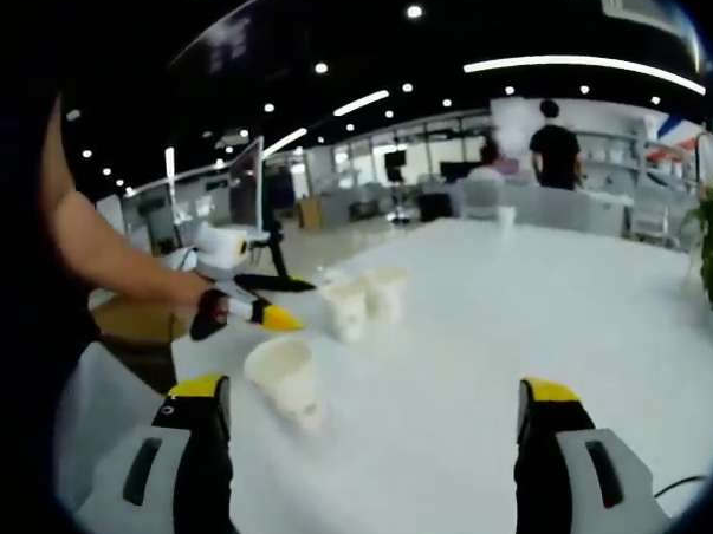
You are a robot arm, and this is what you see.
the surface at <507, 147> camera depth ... 245.9 centimetres
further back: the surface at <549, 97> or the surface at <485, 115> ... The surface at <485, 115>
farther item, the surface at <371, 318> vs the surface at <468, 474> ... The surface at <371, 318>
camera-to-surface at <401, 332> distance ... 38.9 centimetres
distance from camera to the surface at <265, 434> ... 23.1 centimetres
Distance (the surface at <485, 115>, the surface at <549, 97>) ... 170.5 centimetres
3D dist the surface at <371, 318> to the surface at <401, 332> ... 7.1 centimetres
